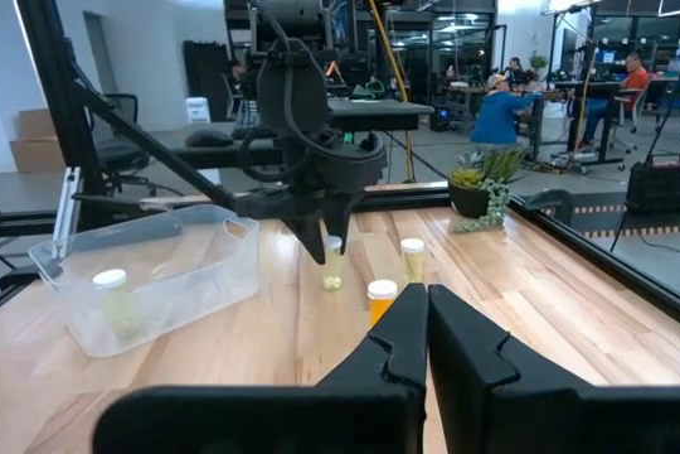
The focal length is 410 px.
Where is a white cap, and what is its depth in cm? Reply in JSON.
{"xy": [112, 278], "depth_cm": 36.5}
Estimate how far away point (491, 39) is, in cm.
494.2
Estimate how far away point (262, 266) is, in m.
0.56
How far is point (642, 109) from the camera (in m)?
5.08
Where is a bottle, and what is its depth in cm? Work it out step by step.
Position in the image: (331, 271)
Edge pixels: (332, 236), (332, 289)
Span in pixels = 289 - 236 = 53 px
Real span: about 6.6 cm
Depth = focal length * real span / span in pixels = 410 * 6.6 / 53 = 51.1 cm
